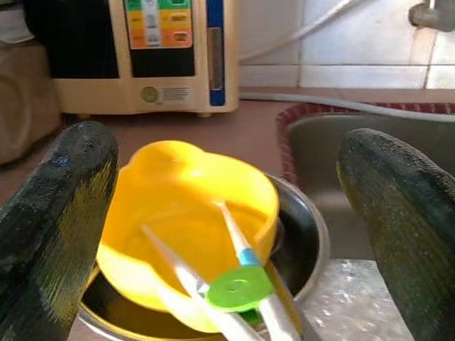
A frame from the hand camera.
How long would the green disc at column 236, row 291 be if I held it up to a ruler in metres? Return JSON.
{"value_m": 0.025}
How far are the small steel bowl at column 299, row 256 and the yellow cup at column 171, row 180 from each other in metres? Return JSON.
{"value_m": 0.103}
Estimate the camera's range to the small steel bowl. Use metres. Return JSON.
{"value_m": 0.208}
